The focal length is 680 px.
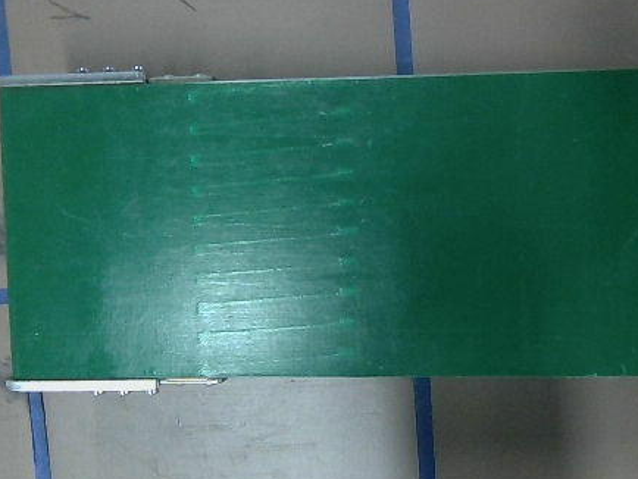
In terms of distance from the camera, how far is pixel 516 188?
0.333 meters

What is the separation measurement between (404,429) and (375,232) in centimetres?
13.8

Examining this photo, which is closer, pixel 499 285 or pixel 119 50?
pixel 499 285

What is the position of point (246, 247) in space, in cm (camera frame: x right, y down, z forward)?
(-3.7, 0.4, 34.8)

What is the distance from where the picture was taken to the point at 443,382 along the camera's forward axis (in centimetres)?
40.4

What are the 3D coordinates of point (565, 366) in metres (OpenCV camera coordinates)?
(0.123, 0.063, 0.331)

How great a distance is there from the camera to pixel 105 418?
16.83 inches

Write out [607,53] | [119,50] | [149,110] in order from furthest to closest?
[119,50] > [607,53] > [149,110]

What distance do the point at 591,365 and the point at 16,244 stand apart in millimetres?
299

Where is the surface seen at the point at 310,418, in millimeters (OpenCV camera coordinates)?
(-5, 110, 413)

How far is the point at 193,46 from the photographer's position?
41.8 centimetres

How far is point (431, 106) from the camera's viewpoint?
337 mm

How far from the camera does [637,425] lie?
1.285 feet

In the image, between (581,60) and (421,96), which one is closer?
(421,96)

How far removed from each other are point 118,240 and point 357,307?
0.127 m

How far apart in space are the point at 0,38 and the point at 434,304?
30.9 centimetres

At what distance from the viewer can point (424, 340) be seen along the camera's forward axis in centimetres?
33.8

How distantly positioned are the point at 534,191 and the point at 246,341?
0.163m

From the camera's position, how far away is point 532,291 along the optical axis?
1.090 ft

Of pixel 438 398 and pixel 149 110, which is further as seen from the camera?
pixel 438 398

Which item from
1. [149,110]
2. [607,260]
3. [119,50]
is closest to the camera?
[607,260]

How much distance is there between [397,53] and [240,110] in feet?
0.369

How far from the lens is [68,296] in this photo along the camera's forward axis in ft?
1.171
